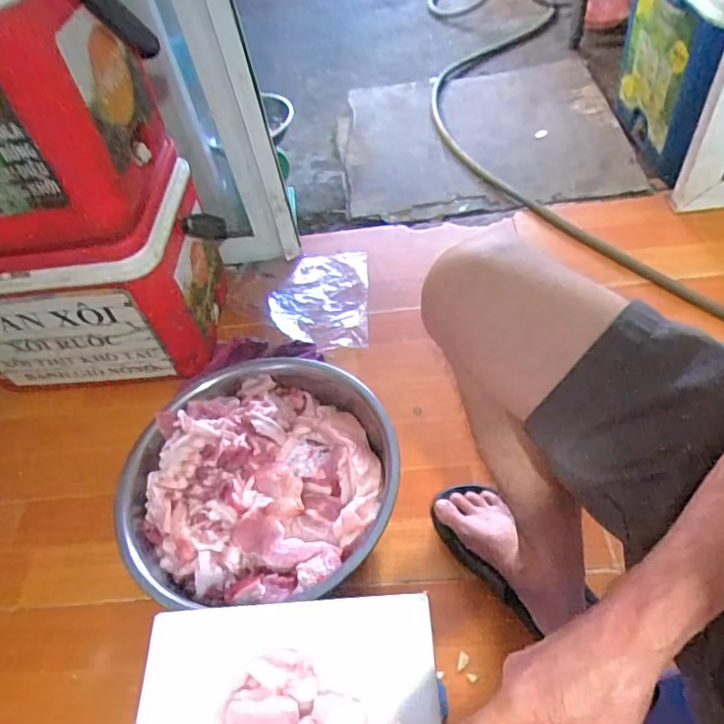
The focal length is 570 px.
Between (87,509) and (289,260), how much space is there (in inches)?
23.27

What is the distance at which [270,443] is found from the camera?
0.781 m

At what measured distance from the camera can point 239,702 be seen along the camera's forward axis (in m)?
0.439

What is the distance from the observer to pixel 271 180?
1.008 meters

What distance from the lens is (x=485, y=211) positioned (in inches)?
46.38

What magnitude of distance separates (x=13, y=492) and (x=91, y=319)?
1.056 ft

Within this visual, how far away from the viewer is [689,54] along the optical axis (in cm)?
96.6

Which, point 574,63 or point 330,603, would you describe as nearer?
point 330,603

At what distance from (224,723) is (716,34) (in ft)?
3.787

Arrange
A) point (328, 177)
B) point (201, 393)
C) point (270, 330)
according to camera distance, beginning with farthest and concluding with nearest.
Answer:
point (328, 177) > point (270, 330) > point (201, 393)

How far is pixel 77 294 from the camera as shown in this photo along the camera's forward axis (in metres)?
0.811

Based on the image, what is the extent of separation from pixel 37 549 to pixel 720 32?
1.321 metres

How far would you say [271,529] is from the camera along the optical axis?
2.382 feet

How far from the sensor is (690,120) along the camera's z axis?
1.029 m

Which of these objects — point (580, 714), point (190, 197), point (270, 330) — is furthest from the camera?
point (270, 330)

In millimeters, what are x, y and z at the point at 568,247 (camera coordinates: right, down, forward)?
(385, -214, 1057)

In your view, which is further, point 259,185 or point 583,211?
point 583,211

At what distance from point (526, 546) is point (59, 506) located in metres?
0.706

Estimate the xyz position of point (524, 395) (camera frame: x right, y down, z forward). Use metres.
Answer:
(0.132, 0.028, 0.460)

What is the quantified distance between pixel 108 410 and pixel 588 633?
2.903 ft

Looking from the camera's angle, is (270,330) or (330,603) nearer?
(330,603)

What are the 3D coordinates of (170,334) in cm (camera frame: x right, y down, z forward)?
(-29.8, -4.2, 88.0)

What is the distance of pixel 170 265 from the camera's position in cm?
85.4
